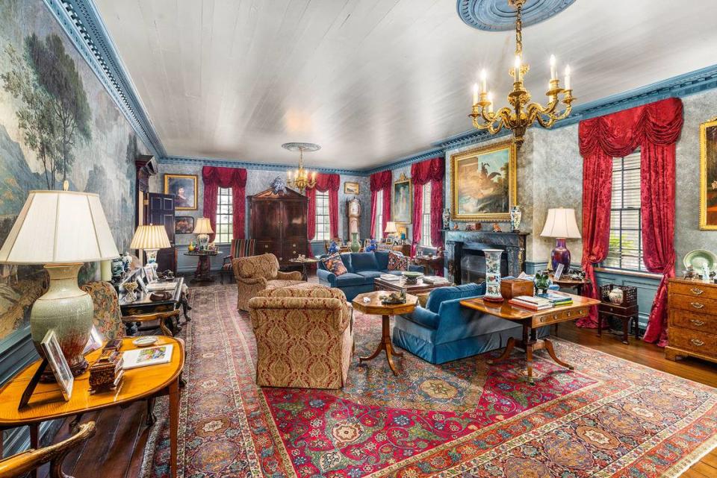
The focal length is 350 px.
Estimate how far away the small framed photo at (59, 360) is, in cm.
154.8
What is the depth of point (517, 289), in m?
3.541
